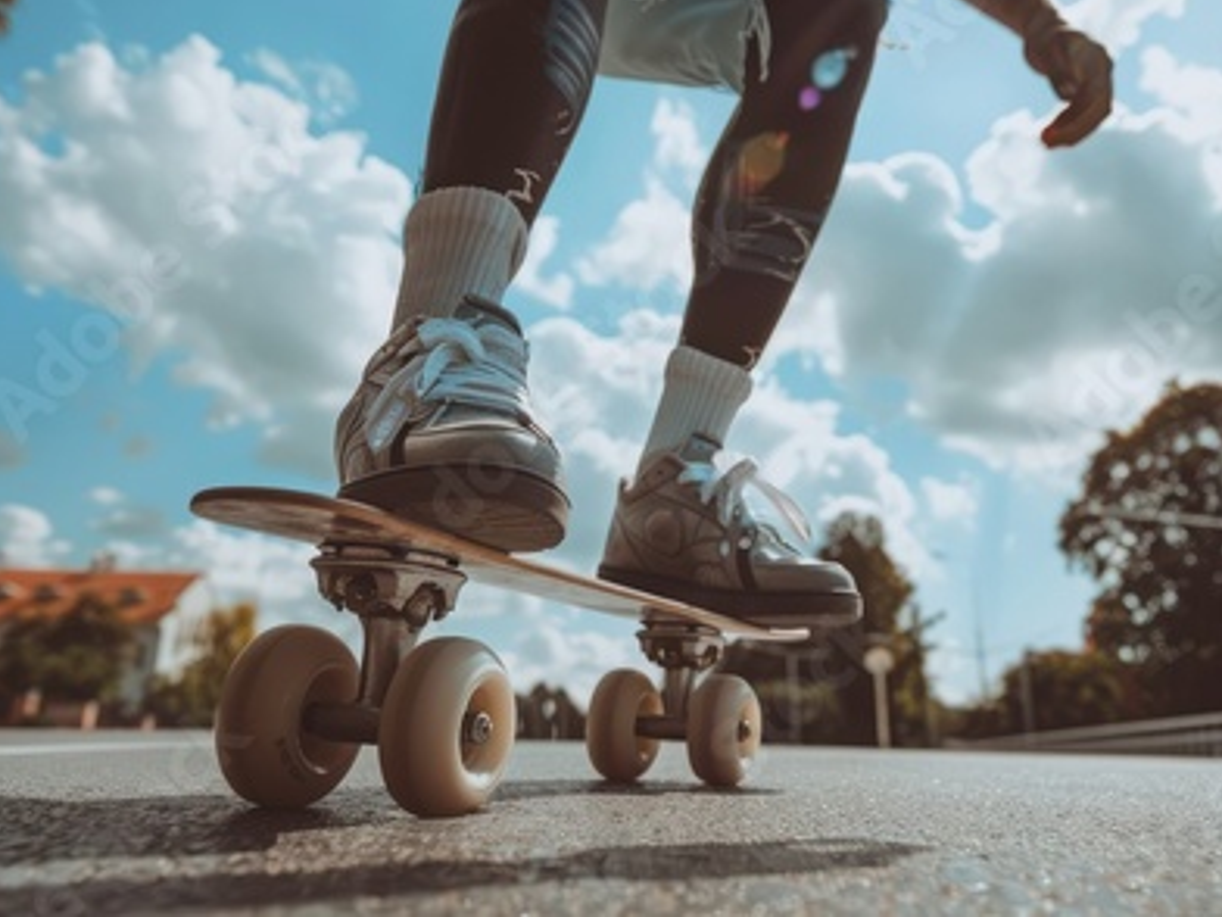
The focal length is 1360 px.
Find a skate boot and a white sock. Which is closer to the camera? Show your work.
Skate boot: at (721, 544), depth ≈ 123.4 cm
White sock: at (459, 251), depth ≈ 99.1 cm
Comparison: 99.1 < 123.4
Answer: white sock
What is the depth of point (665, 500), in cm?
125.1
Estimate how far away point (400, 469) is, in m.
0.891
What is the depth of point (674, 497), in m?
1.250
